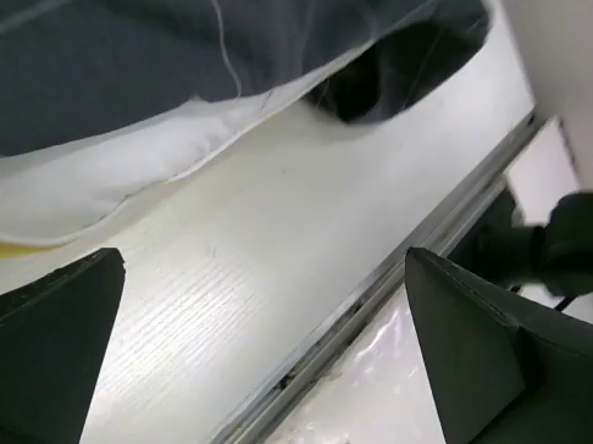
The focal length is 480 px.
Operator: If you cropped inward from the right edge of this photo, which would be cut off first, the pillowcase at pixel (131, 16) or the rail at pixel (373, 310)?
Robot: the rail
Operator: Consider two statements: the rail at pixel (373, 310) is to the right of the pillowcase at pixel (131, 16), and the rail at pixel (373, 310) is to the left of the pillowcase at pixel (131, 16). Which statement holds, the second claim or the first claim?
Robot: the first claim
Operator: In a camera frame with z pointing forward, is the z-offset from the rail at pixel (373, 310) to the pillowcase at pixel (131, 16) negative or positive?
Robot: negative
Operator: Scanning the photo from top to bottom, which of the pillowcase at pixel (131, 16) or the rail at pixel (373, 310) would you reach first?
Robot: the pillowcase
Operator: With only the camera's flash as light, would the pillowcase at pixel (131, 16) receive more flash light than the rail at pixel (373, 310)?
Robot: yes
